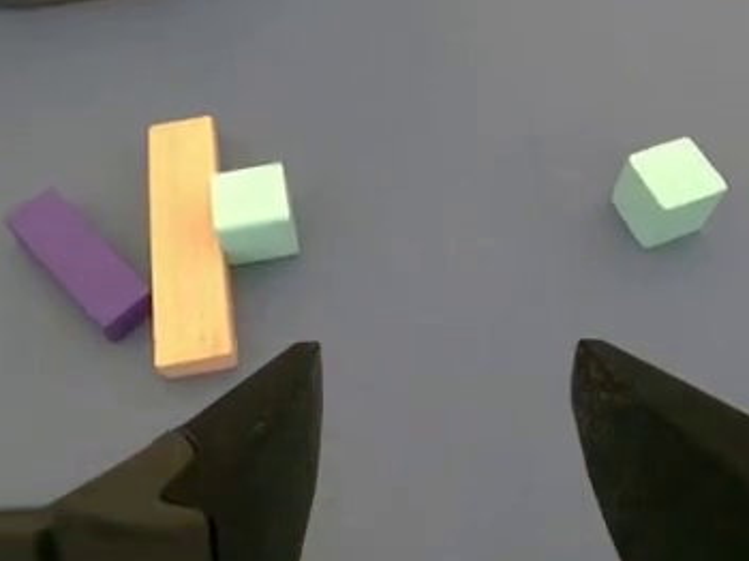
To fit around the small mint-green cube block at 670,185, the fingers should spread 4.0 cm.
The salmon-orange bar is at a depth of 27.1 cm.
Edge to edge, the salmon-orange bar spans 2.8 cm.
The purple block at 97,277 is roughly 2.3 cm across.
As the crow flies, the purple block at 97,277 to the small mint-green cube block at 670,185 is 23.1 cm.
